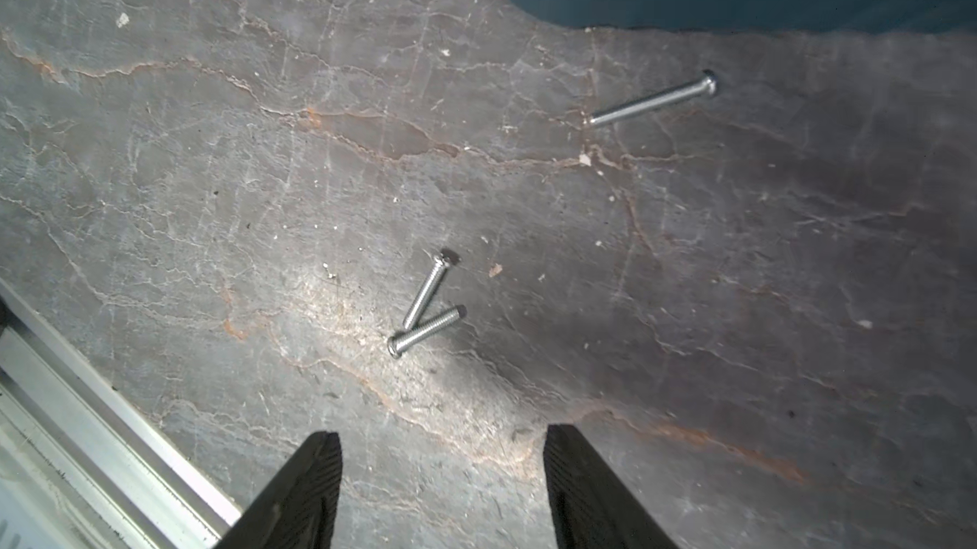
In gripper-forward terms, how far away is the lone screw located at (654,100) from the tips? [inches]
Approximately 3.3 inches
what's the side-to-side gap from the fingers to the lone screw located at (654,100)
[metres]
Right: 0.078 metres
